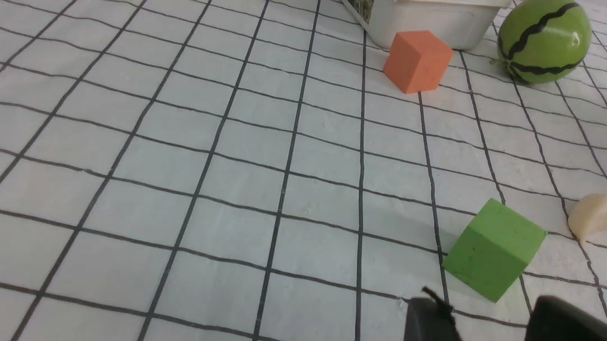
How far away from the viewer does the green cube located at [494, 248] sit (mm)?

Approximately 253 millimeters.

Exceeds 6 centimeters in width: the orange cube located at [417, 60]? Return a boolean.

false

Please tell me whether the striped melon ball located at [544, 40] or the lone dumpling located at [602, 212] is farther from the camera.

The striped melon ball is farther.

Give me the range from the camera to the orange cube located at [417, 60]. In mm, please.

About 390 millimeters from the camera.

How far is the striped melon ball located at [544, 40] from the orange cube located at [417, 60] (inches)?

They're about 4.7 inches apart.

